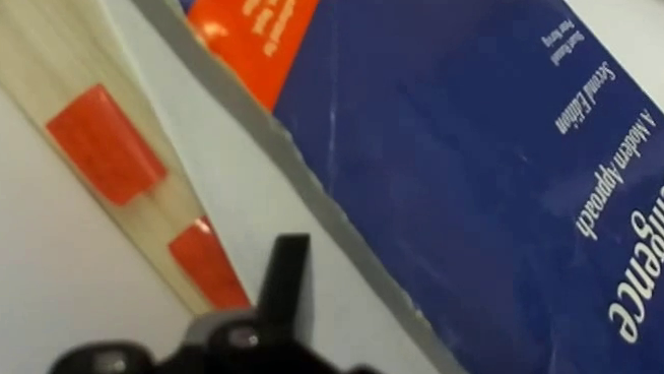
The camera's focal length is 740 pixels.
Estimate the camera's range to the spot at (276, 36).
It's roughly 18.3 cm from the lens.
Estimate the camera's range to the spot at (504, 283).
It's roughly 19.3 cm from the lens.
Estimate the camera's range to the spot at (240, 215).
It's roughly 17.1 cm from the lens.
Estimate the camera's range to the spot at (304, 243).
It's roughly 15.0 cm from the lens.
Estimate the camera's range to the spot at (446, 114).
It's roughly 21.0 cm from the lens.
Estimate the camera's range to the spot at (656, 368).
It's roughly 21.2 cm from the lens.
